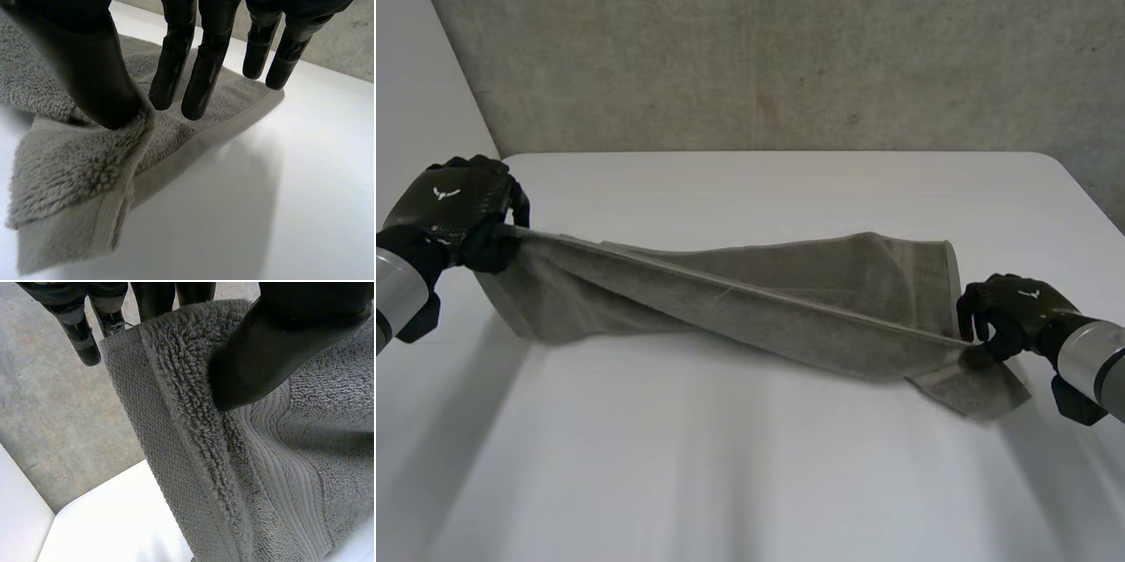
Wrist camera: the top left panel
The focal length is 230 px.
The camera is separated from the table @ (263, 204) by nine inches.
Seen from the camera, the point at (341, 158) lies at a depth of twelve inches.
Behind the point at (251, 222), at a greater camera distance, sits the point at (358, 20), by eleven inches.
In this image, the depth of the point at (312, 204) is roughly ten inches.
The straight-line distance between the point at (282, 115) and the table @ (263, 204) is seven inches.
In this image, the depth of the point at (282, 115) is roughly fourteen inches.
